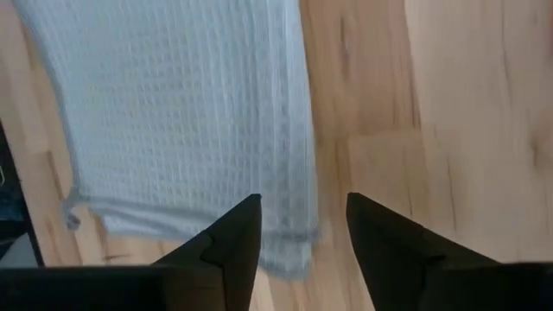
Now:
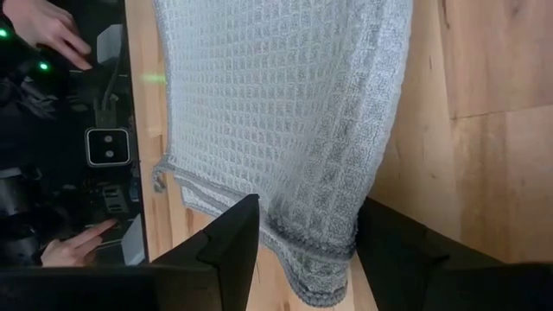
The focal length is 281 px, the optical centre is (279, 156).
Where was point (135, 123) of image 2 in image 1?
[6, 141]
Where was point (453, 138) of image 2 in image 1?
[320, 155]
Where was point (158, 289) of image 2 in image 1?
on the gripper
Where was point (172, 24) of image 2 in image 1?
[50, 36]
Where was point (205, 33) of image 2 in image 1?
[98, 53]
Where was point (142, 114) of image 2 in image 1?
[15, 129]
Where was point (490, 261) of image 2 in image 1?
on the gripper
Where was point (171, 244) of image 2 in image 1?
[82, 265]
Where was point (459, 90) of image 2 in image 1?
[321, 123]
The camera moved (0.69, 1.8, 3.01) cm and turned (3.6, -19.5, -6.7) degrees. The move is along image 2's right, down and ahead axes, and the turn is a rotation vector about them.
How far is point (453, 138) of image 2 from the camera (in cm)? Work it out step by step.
Match in image 1: (320, 155)
Lens distortion: small
Without the rotation = (320, 155) rotated by (-3.6, 19.5, 6.7) degrees = (426, 185)
Disparity in y = 185 - 138 = 47 px
Pixels from centre = 185 - 156 = 29 px
Depth = (focal length * move down - pixels from centre * move ahead) / disparity = (281 * 1.8 - 29 * 3.01) / 47 = (505.8 - 87.29) / 47 = 418.51 / 47 = 8.9 cm
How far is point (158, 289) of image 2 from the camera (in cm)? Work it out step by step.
Match in image 1: it moves with the camera, so can't triangulate
Estimated depth ≈ 3.5 cm
